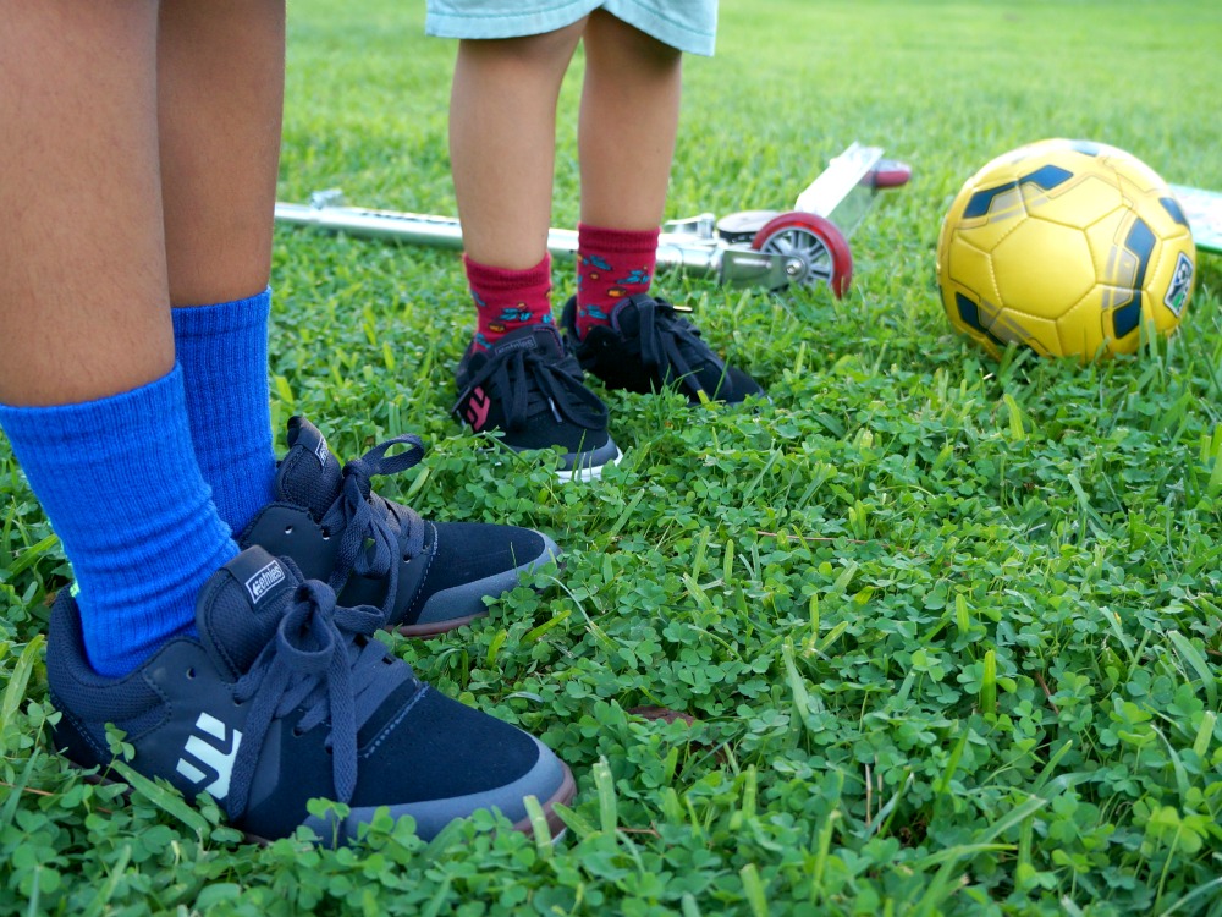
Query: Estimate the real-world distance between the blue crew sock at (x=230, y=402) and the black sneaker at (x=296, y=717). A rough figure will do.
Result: 17cm
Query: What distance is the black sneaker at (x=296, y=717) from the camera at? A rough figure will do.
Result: 75cm
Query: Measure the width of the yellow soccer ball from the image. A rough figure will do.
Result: 19cm
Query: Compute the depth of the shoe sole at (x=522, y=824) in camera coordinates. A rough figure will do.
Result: 74cm
